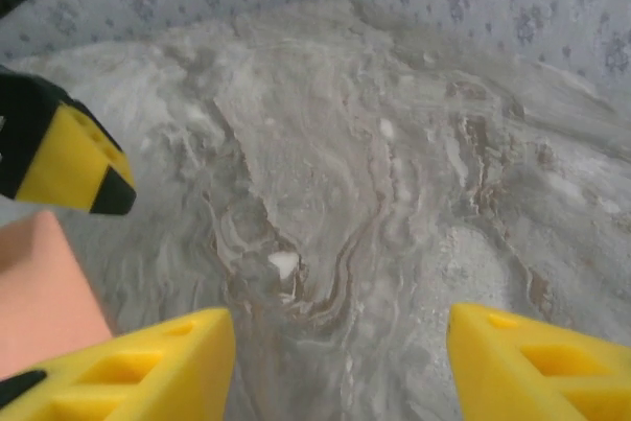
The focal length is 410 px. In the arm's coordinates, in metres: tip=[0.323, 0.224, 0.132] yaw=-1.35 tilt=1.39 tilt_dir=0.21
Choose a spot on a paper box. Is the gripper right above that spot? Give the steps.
Paper box: pixel (42, 290)
Going straight down, the gripper lands: below the image
Gap right in the image: about -0.087 m
Gap up in the image: about 0.022 m
Image right, in the arm's axes = (cos(yaw), sin(yaw)) = (cos(-1.35), sin(-1.35)) = (0.219, -0.976)
Image up, in the arm's axes = (-sin(yaw), cos(yaw)) = (0.976, 0.219)
Move = gap right * image right + gap up * image up = -0.087 * (0.219, -0.976) + 0.022 * (0.976, 0.219) = (0.002, 0.090) m
New position = tip + move = (0.323, 0.224) + (0.002, 0.090) = (0.325, 0.314) m
Distance to move = sqrt(0.002^2 + 0.090^2) = 0.090 m
Lined up (within 0.02 m)? 0.090 >= 0.02, so no
